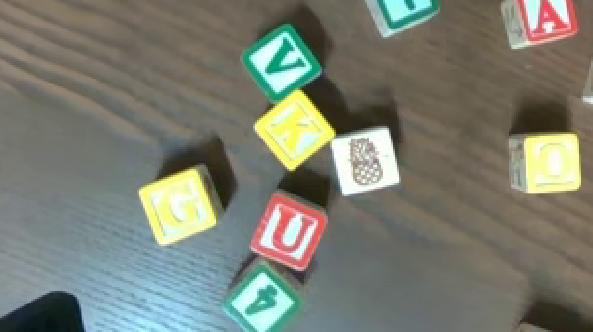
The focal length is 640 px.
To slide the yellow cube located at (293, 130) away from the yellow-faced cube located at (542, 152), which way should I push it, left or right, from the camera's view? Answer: Left.
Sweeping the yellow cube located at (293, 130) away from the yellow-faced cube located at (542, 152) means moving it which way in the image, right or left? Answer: Left.
